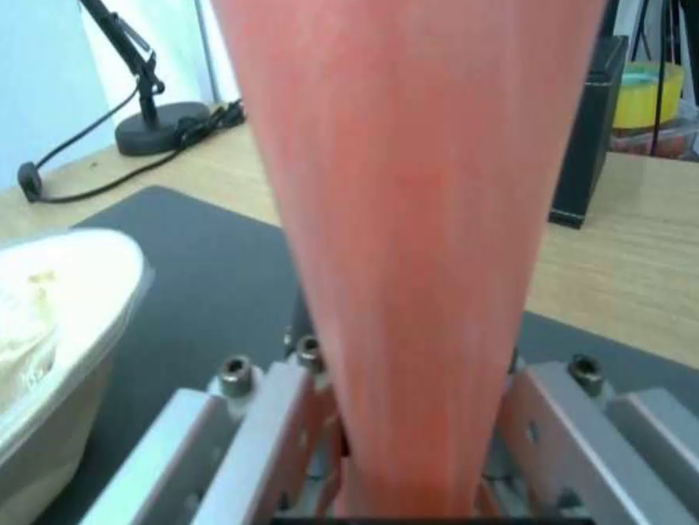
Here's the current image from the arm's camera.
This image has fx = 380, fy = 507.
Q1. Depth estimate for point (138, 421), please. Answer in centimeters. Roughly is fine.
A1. about 22 cm

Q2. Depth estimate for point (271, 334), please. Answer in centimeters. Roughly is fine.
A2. about 26 cm

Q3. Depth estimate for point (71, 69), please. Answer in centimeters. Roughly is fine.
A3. about 89 cm

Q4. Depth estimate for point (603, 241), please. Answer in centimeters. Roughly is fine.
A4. about 29 cm

